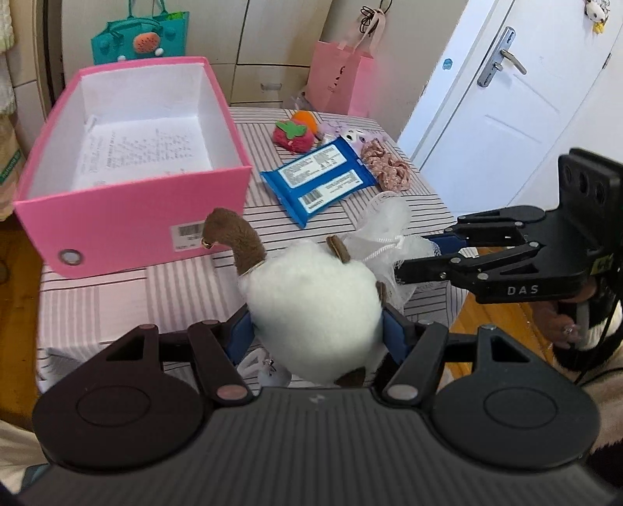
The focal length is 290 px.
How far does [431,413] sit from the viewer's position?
52 millimetres

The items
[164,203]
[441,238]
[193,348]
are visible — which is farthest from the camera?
[441,238]

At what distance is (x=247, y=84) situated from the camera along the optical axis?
3.560 ft

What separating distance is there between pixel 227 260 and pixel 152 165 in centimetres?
17.8

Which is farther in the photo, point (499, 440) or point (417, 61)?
point (417, 61)

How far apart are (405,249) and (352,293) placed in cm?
10.1

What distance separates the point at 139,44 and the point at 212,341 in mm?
894

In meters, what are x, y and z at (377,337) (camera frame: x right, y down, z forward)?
(0.029, 0.045, 0.127)

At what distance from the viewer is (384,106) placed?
816 millimetres

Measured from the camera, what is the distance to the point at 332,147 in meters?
0.377

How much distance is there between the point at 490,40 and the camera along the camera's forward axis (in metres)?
0.542

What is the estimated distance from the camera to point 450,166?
3.086 feet

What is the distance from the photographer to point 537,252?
164 millimetres

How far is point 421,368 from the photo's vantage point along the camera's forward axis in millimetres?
70

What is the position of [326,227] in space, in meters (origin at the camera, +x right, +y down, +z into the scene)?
(0.014, -0.017, 0.360)

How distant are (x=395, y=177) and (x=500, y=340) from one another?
1.231ft

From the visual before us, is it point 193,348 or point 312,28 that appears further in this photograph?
point 312,28

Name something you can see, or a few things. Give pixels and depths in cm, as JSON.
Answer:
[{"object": "open pink box", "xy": [129, 202], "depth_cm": 18.5}, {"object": "pink floral scrunchie", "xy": [388, 169], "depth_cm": 43.4}, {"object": "white door", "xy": [506, 117], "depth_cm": 80.2}, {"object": "blue wipes pack", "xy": [317, 181], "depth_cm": 35.7}, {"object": "striped table", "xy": [117, 296], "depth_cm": 22.4}, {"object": "white plush cat", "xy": [312, 300], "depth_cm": 12.4}]
